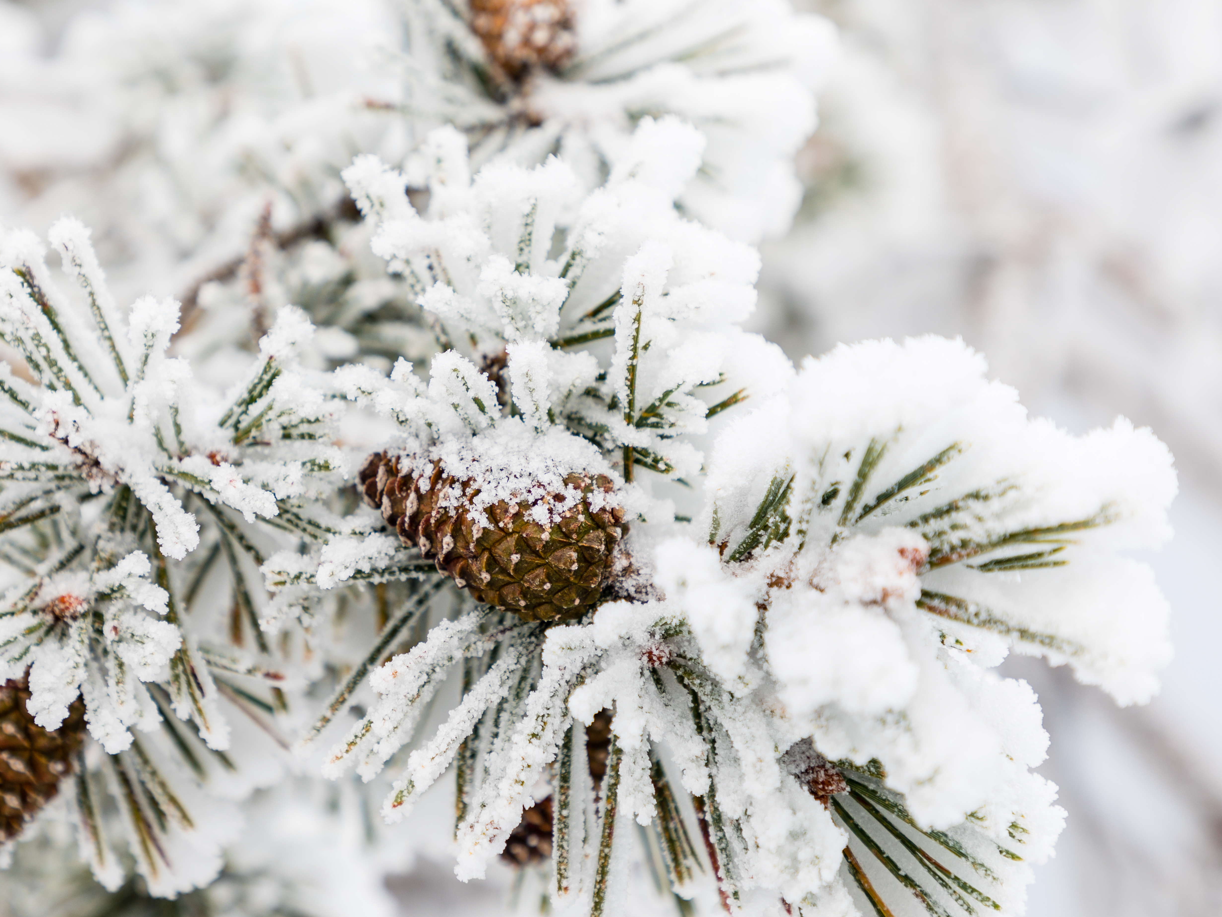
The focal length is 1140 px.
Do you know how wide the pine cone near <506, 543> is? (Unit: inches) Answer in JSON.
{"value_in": 1.1}
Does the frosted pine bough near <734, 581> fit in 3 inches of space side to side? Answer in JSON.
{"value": false}
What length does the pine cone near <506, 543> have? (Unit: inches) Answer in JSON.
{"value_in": 2.0}
